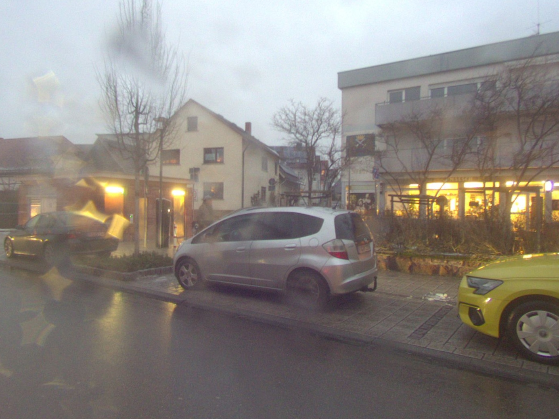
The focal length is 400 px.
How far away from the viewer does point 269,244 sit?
6.36 m

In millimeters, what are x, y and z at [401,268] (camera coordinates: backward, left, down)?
(-9323, -2676, 1273)

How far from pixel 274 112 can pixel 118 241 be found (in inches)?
222

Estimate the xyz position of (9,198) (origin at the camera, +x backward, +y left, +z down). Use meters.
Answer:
(-38.02, 27.23, -1.08)

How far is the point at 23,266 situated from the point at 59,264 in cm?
112

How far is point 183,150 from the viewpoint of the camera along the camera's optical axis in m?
31.5

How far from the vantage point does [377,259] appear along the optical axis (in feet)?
22.0

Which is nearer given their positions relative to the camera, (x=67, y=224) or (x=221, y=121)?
(x=67, y=224)

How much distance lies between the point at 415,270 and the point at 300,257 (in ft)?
13.7

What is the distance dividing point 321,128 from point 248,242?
547 cm

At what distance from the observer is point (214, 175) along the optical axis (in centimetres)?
3075

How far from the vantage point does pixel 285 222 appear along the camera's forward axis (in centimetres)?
739

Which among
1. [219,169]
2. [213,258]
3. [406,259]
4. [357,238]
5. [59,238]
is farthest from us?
[219,169]

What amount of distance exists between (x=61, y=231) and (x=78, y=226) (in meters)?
0.42

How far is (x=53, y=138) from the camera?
4900 centimetres

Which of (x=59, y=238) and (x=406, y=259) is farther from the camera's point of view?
(x=59, y=238)

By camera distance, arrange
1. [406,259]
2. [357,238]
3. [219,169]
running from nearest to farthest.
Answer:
[357,238], [406,259], [219,169]

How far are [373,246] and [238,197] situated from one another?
951 inches

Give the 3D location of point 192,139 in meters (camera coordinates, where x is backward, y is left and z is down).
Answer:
(-31.30, 6.90, -5.41)

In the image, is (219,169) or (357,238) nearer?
(357,238)

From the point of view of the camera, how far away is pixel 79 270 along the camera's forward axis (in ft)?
30.2

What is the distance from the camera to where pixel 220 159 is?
124 feet

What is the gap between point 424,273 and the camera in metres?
9.12
